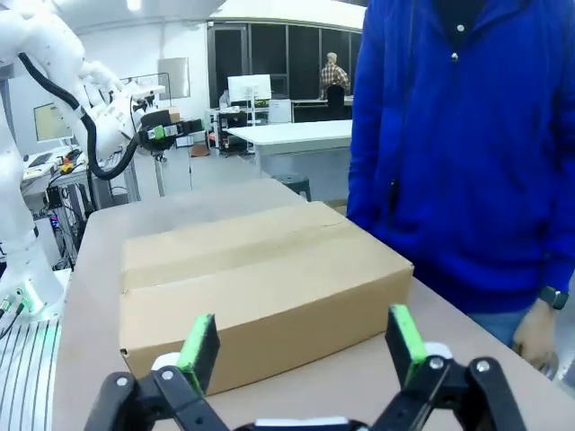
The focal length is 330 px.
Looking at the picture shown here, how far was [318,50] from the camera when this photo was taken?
493.7 centimetres

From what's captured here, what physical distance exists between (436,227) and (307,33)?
5.304 m

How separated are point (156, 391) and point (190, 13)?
5214 mm

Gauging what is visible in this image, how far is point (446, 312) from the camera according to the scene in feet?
1.322

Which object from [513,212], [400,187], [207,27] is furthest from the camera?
[207,27]

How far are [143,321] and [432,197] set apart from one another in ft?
1.319

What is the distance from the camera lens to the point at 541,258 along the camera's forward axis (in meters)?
0.357

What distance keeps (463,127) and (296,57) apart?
5160mm

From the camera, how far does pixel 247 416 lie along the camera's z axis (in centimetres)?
28.4

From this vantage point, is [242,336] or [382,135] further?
[382,135]

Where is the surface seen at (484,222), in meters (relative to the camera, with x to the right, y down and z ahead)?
(0.263, -0.001, 0.381)

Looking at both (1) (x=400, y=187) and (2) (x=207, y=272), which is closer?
(2) (x=207, y=272)

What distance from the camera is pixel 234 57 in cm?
454.8

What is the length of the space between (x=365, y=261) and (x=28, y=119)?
496.2 cm

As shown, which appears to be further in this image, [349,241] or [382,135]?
[382,135]

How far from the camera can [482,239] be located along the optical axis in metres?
0.391

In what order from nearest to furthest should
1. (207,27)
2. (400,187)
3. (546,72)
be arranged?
(546,72)
(400,187)
(207,27)

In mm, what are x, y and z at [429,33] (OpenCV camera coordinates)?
(194, -262, 367)

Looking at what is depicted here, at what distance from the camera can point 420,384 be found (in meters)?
0.084

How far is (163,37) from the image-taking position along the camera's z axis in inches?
158.51

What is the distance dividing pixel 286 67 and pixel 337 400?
5319mm

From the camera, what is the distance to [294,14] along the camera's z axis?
450.4cm

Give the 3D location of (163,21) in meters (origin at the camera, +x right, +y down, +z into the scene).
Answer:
(-1.862, -2.985, 3.934)
